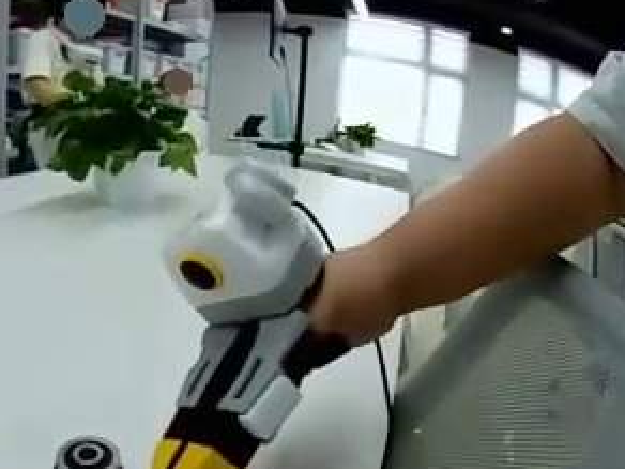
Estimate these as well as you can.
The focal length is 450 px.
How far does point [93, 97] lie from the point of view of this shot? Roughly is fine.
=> 0.8 m
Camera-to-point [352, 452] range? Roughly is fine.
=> 0.3 m
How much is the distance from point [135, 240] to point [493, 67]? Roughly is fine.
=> 5.6 m
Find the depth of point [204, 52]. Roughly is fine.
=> 4.7 m
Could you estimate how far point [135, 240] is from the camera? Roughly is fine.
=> 0.7 m
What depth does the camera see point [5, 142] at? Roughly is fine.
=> 2.2 m
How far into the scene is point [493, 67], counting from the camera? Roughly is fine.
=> 5.1 m
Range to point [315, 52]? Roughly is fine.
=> 5.4 m
